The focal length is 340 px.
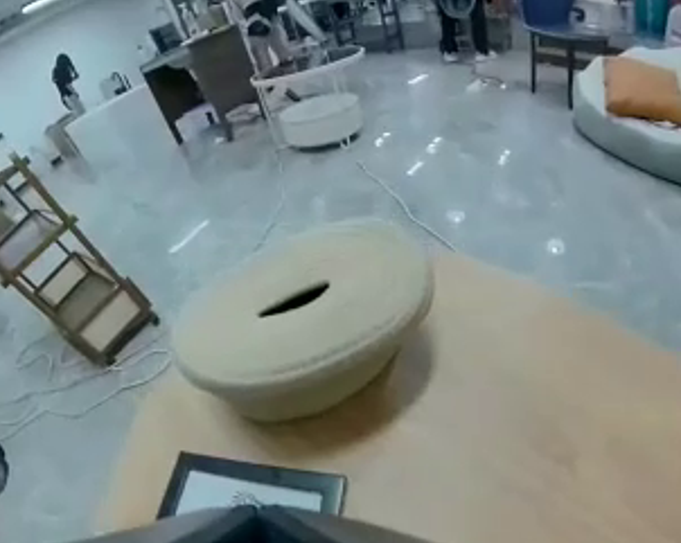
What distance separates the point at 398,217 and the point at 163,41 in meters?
2.471

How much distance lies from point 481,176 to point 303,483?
4.701ft

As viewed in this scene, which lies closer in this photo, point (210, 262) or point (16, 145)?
point (210, 262)

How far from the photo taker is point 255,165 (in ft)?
6.380

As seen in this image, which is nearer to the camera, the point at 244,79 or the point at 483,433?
the point at 483,433

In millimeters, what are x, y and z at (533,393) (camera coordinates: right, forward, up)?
(165, 265, -94)

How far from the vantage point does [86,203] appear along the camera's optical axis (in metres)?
2.384

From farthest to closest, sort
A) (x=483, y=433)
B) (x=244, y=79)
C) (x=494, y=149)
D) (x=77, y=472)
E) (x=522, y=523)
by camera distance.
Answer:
(x=244, y=79)
(x=494, y=149)
(x=77, y=472)
(x=483, y=433)
(x=522, y=523)

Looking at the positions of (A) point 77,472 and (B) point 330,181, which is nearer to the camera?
(A) point 77,472

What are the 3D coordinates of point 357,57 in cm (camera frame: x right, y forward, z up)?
(11.7, 162.4, 105.1)

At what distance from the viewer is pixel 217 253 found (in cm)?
133.3

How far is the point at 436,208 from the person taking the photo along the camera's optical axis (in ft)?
4.207

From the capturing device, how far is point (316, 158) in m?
1.815

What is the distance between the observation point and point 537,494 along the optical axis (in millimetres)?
206

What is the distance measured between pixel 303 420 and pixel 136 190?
254.4cm

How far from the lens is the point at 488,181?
1371mm

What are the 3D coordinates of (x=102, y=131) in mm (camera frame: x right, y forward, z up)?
(-2368, 2977, 1595)

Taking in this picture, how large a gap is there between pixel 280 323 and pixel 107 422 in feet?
3.080

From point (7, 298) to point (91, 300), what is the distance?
3.943 ft

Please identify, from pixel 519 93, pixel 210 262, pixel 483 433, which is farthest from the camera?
pixel 519 93

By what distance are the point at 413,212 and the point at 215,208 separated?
38.02 inches

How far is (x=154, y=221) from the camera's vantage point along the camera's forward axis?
1728 millimetres

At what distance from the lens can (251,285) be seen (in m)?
0.288
